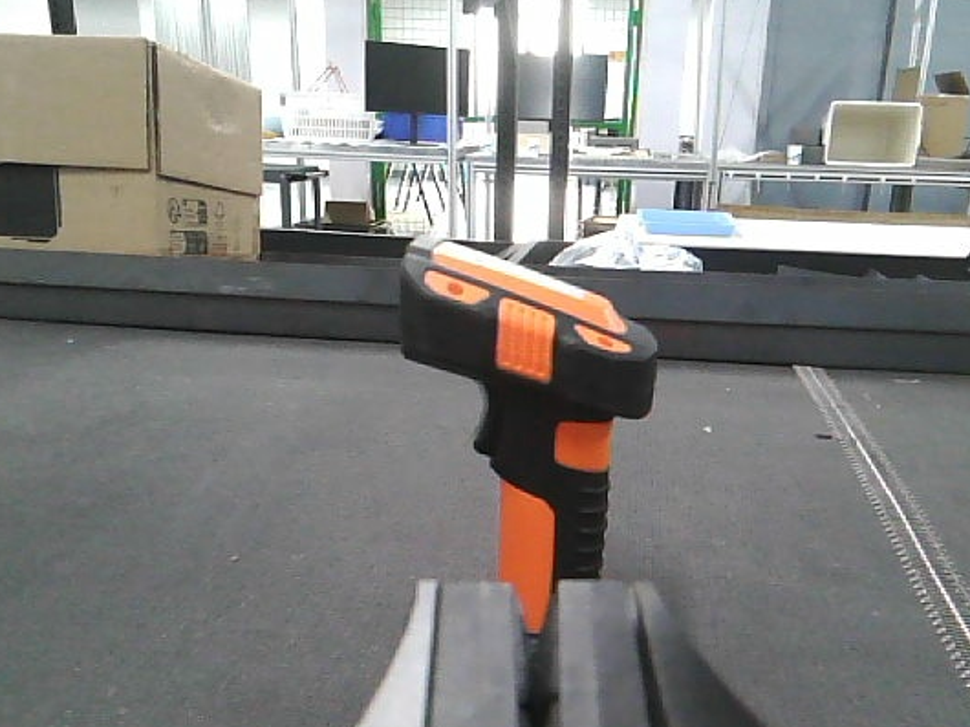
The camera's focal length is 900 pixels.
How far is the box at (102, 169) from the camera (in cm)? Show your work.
Real size: about 22.2 cm
Edges: (100, 252), (107, 38)
Size in pixels = sqrt((107 - 100)^2 + (252 - 38)^2) = 214 px
Depth = focal length * real size / size in pixels = 900 * 22.2 / 214 = 93.4 cm
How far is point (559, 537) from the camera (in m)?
0.37
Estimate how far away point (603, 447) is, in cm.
36.3
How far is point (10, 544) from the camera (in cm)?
51.3
